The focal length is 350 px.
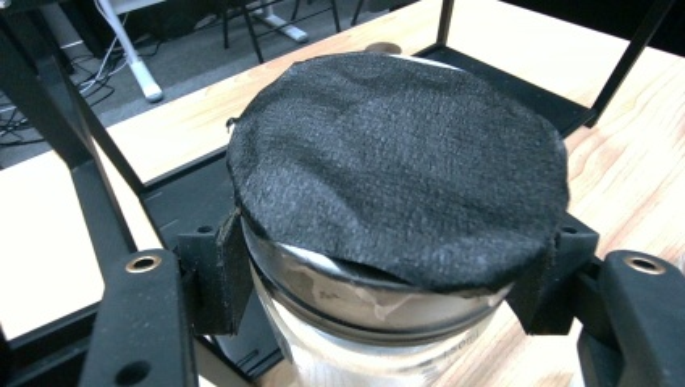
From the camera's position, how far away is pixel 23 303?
0.254 metres

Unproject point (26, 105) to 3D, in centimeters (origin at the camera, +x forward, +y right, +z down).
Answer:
(12.0, -10.8, -3.0)

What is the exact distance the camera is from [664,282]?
0.202 ft

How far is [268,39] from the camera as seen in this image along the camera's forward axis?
1875mm

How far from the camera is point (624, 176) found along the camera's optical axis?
30.4 centimetres

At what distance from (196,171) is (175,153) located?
0.058m

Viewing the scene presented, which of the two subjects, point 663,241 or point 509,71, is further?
point 509,71

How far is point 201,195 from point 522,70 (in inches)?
15.51

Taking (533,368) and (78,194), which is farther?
(533,368)

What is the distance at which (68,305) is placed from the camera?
25.1cm

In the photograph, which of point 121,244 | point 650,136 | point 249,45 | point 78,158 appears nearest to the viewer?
point 121,244

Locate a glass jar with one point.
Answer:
[380,339]

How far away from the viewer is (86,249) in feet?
0.930

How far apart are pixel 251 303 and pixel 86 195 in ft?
0.423

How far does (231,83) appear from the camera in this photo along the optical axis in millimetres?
443

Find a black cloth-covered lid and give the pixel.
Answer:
(399, 162)

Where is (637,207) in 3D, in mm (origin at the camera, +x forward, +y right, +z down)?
(282, 241, 12)

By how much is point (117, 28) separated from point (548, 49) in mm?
1823

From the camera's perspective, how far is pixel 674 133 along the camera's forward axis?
338 mm
